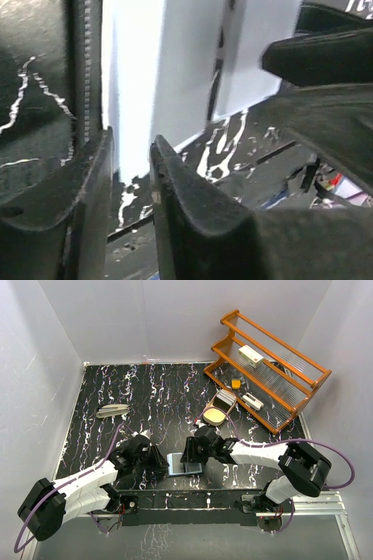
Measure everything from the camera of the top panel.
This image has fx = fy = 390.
<question>Is the card @ 186,58 on the gripper's line, within 0.4 inches? Format: JSON</question>
<answer>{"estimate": false}</answer>
<question>Ignoring left-right and up-down, how far ahead of the fingers along the gripper's axis is the card @ 186,58? (in inches) Format: JSON</question>
<answer>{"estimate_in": 1.6}</answer>
